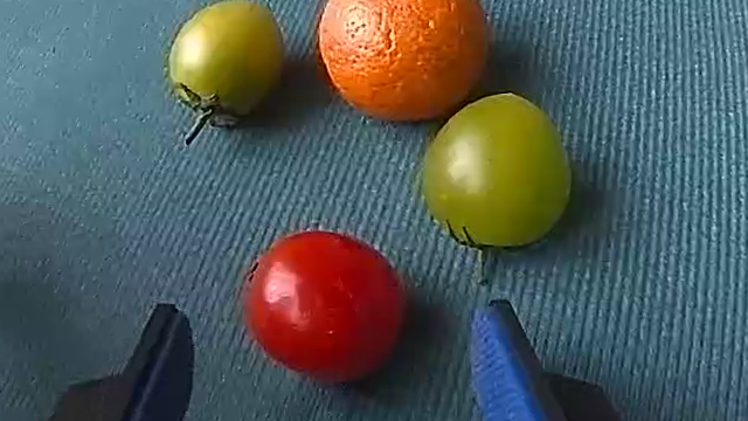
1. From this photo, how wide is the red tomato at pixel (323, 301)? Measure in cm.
The breadth of the red tomato at pixel (323, 301) is about 3.0 centimetres.
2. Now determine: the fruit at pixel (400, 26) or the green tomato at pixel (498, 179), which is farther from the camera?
Between the fruit at pixel (400, 26) and the green tomato at pixel (498, 179), the object deeper in the scene is the fruit.
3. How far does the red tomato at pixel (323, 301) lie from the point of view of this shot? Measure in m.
Along the camera's viewing axis, the red tomato at pixel (323, 301) is 0.125 metres out.
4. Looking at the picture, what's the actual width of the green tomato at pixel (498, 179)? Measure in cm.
The breadth of the green tomato at pixel (498, 179) is about 2.9 centimetres.
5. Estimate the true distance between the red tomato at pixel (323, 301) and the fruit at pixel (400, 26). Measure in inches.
Taking depth into account, the red tomato at pixel (323, 301) and the fruit at pixel (400, 26) are 2.5 inches apart.
